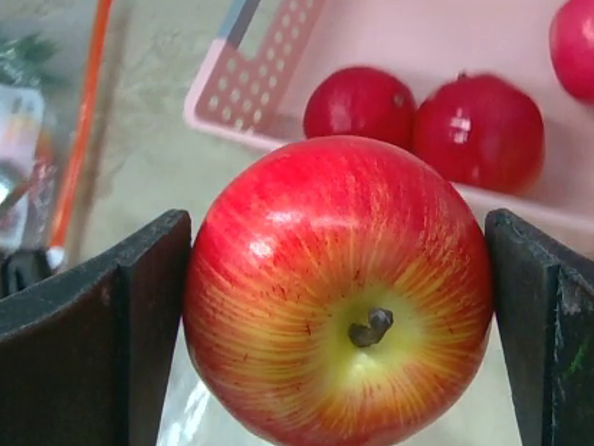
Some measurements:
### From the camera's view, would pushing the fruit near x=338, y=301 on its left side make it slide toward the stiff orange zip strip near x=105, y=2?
No.

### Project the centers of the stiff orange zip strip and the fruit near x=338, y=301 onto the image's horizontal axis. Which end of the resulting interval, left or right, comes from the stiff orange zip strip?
Left.

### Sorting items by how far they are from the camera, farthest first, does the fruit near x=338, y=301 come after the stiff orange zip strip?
Yes.

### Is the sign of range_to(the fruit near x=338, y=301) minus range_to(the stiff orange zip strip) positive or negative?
Negative.

